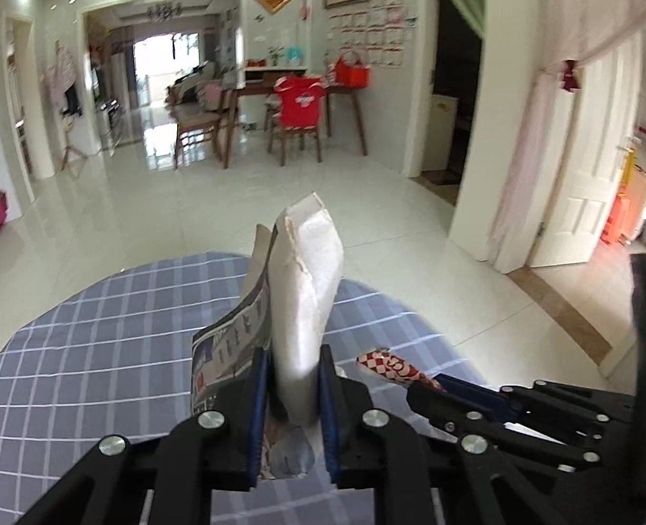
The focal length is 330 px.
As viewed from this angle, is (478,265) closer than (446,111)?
Yes

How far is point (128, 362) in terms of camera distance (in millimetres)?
258

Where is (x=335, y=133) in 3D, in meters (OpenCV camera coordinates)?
(0.168, -1.484, 3.539)

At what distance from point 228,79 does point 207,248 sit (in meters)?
3.504

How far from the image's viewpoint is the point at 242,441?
0.068m

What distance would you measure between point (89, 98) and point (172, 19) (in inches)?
80.19

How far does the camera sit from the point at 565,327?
130.0 cm

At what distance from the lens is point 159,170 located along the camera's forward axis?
8.735 feet

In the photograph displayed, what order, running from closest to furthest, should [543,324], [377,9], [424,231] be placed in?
[543,324], [424,231], [377,9]

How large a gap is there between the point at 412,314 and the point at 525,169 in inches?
54.84

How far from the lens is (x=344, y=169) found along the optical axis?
2763 millimetres

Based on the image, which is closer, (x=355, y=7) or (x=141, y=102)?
(x=355, y=7)

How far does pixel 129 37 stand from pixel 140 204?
3818mm

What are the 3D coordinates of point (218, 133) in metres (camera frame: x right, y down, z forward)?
(-0.936, -1.193, 2.708)

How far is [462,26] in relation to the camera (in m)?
1.852

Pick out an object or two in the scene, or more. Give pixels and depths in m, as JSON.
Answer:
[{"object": "sachet", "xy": [387, 363], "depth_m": 0.173}, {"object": "grey-blue checked cloth", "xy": [76, 371], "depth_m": 0.237}]

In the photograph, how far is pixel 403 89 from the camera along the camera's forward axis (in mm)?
2387

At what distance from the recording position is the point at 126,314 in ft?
1.010
